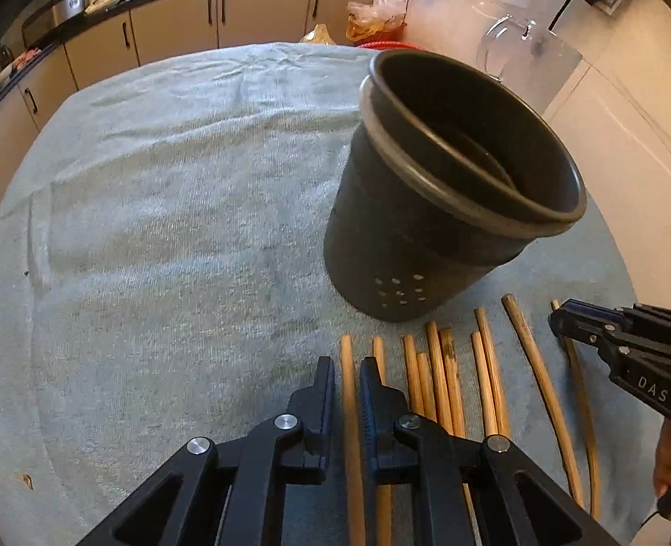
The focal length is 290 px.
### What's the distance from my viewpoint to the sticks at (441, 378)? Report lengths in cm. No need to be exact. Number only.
13

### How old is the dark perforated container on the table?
I can't tell the container's age from the photo.

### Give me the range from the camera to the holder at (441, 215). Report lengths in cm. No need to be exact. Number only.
7

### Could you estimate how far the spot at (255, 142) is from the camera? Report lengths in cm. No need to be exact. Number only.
18

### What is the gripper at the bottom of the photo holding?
Nothing clearly; a wooden stick lies between its open jaws.

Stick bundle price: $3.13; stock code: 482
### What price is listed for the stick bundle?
The listed price for the stick bundle is $3.13.

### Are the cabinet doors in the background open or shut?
The cabinet doors in the background are shut.

